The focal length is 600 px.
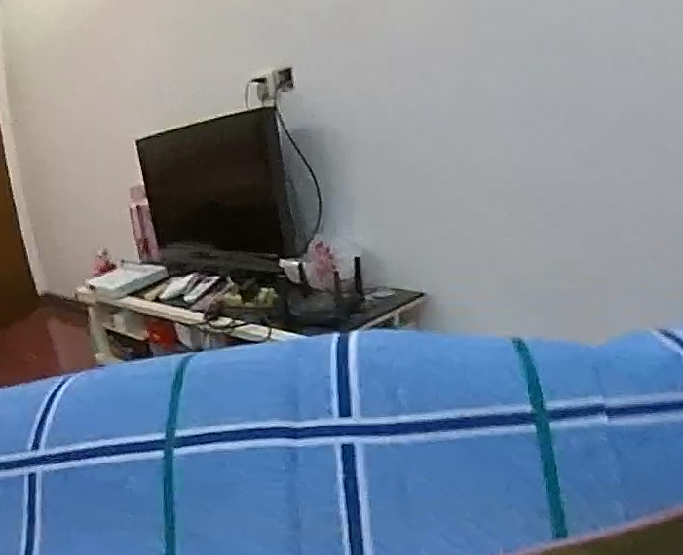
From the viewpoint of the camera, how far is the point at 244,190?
1.782 m

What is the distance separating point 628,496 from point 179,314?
1654mm

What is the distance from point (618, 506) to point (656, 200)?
1042 mm

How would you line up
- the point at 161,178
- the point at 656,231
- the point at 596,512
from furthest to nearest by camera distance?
the point at 161,178
the point at 656,231
the point at 596,512

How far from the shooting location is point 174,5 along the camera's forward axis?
6.736 ft

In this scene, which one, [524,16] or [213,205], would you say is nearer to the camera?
[524,16]

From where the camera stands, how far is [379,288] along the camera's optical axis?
5.501 ft

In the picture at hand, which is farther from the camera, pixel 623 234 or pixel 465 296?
pixel 465 296

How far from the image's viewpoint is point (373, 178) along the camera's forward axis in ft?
5.241

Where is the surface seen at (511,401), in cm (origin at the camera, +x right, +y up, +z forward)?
(6.8, -4.9, 22.9)

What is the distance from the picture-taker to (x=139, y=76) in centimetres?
234.4

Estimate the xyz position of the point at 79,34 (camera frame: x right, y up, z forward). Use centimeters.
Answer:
(-136.2, 132.2, 270.1)

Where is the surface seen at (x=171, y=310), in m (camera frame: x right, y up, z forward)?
(-0.522, -0.079, 1.796)

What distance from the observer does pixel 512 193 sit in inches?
51.67

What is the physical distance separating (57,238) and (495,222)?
314.9 centimetres

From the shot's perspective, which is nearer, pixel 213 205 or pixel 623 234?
pixel 623 234

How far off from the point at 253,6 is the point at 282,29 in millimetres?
166

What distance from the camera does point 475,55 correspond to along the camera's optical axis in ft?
4.213

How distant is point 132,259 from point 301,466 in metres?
2.786

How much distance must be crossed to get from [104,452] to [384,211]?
1392 millimetres

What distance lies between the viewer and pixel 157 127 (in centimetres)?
233.6

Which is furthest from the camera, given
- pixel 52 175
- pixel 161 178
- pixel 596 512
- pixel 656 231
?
pixel 52 175

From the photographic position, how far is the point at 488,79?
127.8 cm
